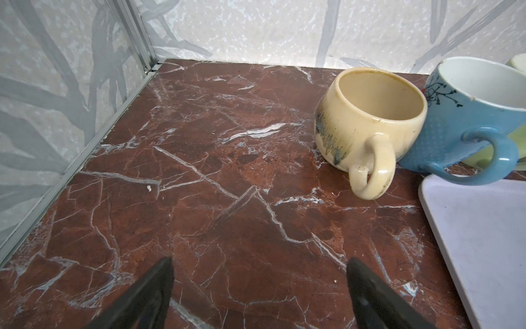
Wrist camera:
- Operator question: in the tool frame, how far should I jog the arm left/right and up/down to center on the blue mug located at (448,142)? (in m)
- 0.184 metres right, 0.025 metres up
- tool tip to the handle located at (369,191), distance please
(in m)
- 0.114 metres
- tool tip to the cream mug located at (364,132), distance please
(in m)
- 0.140 metres
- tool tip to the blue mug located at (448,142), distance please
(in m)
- 0.214 metres
